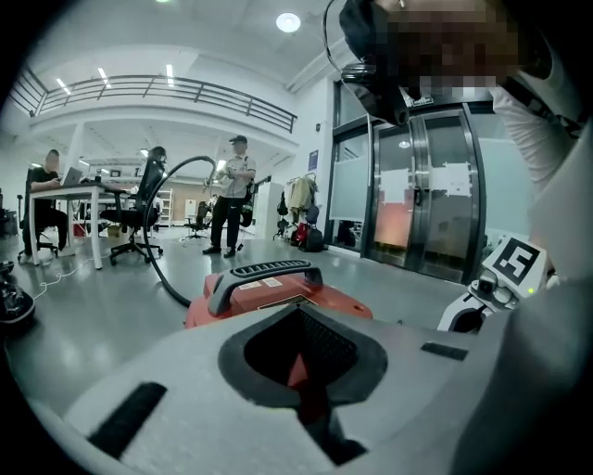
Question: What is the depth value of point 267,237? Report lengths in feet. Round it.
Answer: 13 ft

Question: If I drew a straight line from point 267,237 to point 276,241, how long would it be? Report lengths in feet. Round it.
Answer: 2 ft

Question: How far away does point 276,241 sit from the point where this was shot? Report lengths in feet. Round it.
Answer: 11 ft

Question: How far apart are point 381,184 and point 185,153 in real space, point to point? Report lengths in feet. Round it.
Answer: 18 ft

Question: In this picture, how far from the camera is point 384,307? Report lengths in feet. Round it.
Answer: 3 ft

